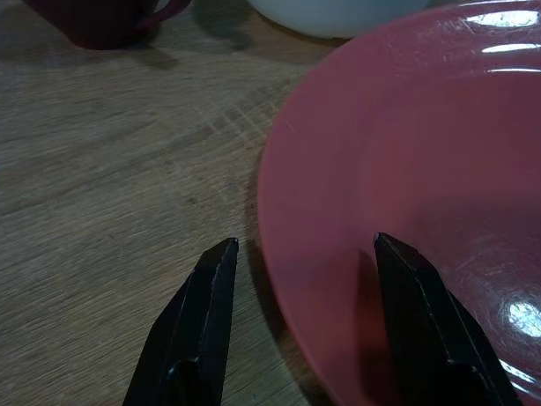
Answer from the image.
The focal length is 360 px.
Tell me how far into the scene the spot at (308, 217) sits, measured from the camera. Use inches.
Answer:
4.4 in
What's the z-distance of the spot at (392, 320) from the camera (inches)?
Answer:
3.4 in
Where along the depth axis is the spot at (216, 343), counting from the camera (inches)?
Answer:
3.2 in
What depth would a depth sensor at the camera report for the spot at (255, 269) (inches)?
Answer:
4.7 in
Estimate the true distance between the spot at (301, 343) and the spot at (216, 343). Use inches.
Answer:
0.8 in
